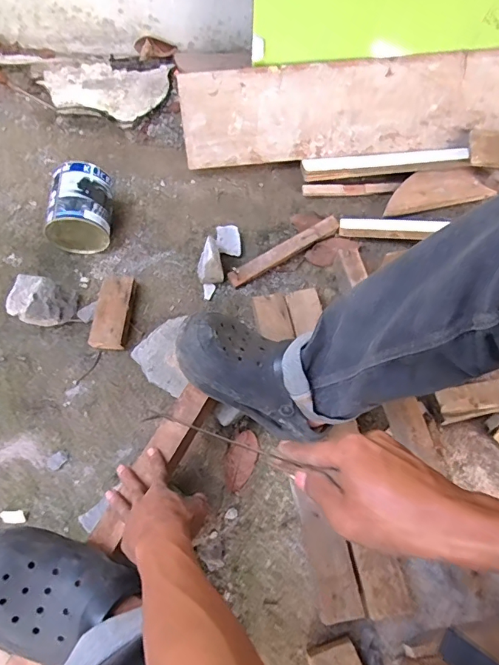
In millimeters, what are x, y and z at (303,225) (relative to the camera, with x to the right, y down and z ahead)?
(106, -211, 894)

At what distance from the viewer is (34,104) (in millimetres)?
1001

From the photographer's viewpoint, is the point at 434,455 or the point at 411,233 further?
the point at 411,233

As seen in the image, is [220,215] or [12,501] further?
[220,215]

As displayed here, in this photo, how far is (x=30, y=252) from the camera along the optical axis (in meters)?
0.87

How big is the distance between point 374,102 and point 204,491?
785mm

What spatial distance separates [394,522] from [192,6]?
3.649 feet

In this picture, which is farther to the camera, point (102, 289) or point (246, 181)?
point (246, 181)

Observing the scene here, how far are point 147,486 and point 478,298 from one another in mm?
449

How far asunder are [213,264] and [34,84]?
0.65 m

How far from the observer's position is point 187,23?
3.340ft

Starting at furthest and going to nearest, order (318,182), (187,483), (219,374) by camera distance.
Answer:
(318,182)
(187,483)
(219,374)

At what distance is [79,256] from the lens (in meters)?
0.87

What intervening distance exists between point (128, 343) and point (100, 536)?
0.33 metres

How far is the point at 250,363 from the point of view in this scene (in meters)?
0.60

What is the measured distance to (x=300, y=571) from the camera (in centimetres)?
67.1

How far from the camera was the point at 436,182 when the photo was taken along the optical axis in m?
0.91

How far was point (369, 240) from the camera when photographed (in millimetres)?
887

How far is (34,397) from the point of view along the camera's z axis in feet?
2.52

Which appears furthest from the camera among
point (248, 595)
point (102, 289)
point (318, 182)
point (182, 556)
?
point (318, 182)

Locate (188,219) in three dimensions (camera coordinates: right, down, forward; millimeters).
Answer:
(-122, -225, 907)

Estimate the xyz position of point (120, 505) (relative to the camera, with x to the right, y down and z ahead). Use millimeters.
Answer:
(-162, 217, 571)

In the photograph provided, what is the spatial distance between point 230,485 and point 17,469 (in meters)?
0.34
